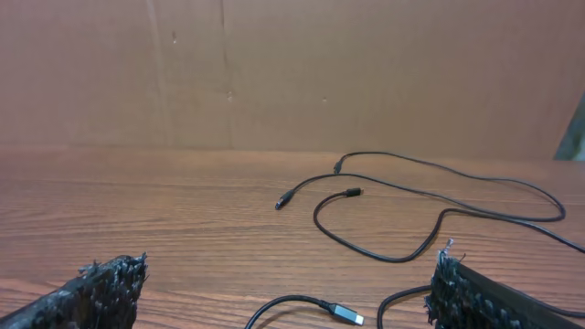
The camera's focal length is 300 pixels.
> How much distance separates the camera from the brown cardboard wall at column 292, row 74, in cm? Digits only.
57.7
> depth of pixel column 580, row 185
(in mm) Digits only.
507
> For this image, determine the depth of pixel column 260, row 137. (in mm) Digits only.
638
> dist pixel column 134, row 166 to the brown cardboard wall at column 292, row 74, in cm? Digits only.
35.6
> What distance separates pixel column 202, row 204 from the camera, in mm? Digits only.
458
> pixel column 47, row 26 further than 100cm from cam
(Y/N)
N
